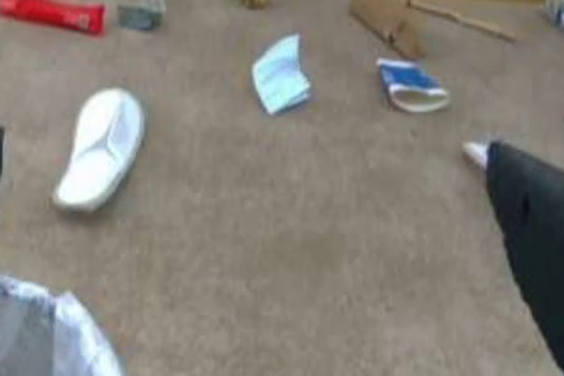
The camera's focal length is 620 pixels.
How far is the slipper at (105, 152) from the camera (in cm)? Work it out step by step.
Actual size ≈ 9.7 cm
Opposite edges: (74, 143), (133, 161)
Size in the image = sqrt((133 - 74)^2 + (161 - 143)^2) = 62 px
Distance from the camera = focal length * actual size / size in the image = 620 * 9.7 / 62 = 97.0 cm
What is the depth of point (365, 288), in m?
0.812
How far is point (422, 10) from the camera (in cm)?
141.9
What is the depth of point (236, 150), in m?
1.008
